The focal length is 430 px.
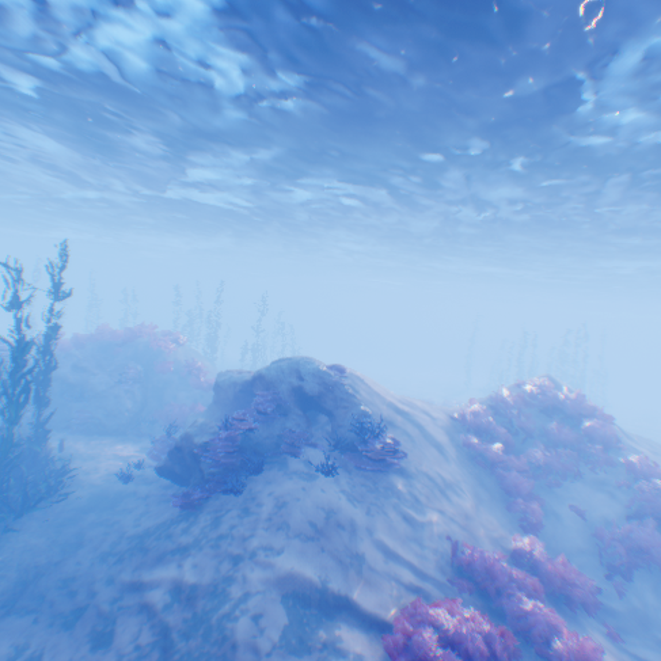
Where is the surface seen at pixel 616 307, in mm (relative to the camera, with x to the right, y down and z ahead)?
(43265, -3745, 68868)

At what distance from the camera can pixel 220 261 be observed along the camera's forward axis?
60.4 m

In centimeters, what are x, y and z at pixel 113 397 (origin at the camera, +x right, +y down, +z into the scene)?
(-995, 299, 1939)

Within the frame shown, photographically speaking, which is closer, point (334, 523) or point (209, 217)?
point (334, 523)

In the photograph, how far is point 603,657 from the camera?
9543mm

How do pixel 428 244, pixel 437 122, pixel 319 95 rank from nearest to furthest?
pixel 319 95 < pixel 437 122 < pixel 428 244

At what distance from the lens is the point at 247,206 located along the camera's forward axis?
27.3 m

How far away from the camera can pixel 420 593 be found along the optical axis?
8.97 meters

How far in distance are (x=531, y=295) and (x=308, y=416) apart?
5924cm

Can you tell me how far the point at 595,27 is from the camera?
9.16m

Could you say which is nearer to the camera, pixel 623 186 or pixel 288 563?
pixel 288 563

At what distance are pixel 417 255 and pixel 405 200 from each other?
1743cm

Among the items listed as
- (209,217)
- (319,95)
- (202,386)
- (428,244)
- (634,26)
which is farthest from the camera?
(428,244)

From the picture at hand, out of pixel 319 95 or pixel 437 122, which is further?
pixel 437 122

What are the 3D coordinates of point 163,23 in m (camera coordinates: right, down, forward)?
(-4.05, -7.44, 9.89)

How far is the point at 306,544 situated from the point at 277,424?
3700 millimetres

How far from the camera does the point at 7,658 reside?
755 cm

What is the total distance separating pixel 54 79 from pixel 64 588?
46.9ft

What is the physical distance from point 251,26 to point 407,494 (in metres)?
12.0

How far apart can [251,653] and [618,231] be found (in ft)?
89.1

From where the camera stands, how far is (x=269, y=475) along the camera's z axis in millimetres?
10881

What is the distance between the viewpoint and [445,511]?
448 inches

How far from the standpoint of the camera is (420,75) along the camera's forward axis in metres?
11.3
